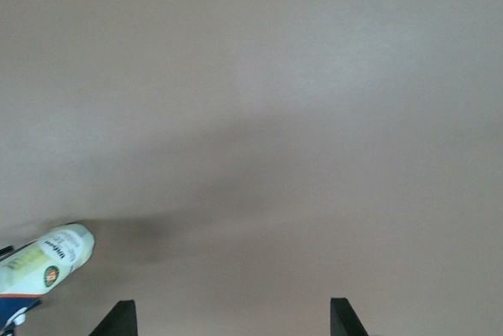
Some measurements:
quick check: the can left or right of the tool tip left
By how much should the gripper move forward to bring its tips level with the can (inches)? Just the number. 8.6
